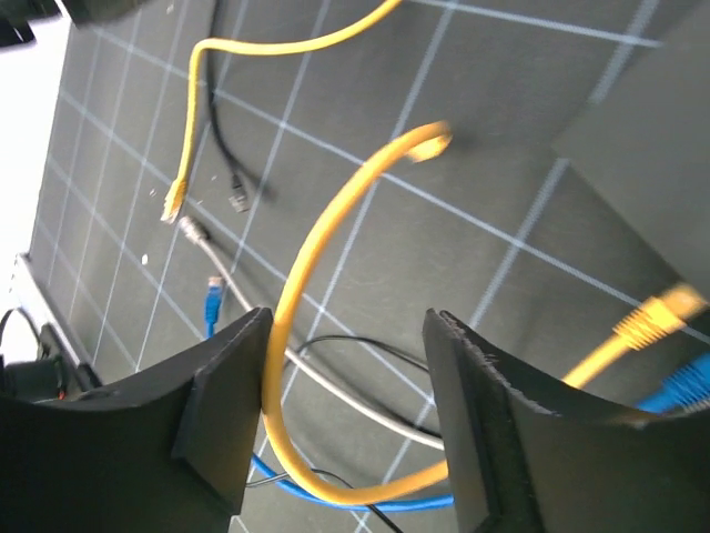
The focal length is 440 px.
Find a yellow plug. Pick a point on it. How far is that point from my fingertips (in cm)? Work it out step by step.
Where the fingertips would meet: pixel (348, 318), depth: about 14.9 cm
Yellow plug: pixel (655, 317), depth: about 18.3 cm
Forward = object depth - fingertip depth = 18.3 - 14.9 = 3.4 cm
Right of the fingertips: about 13.0 cm
Down from the fingertips: about 0.4 cm
Distance = sqrt(forward^2 + right^2 + down^2) = sqrt(3.4^2 + 13.0^2 + 0.4^2) = 13.4 cm
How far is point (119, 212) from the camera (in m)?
0.535
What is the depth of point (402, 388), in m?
0.279
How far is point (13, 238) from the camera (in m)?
0.774
